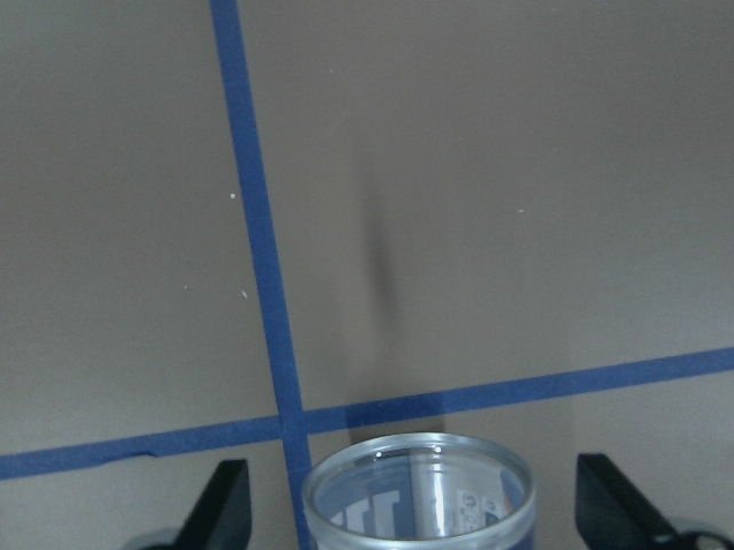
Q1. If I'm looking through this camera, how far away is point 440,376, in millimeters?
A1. 219

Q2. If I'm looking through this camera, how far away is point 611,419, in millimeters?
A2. 224

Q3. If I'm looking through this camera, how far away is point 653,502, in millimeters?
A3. 228

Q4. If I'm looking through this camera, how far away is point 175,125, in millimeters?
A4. 206

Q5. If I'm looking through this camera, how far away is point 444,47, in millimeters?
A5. 210

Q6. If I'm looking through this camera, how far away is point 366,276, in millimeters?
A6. 214

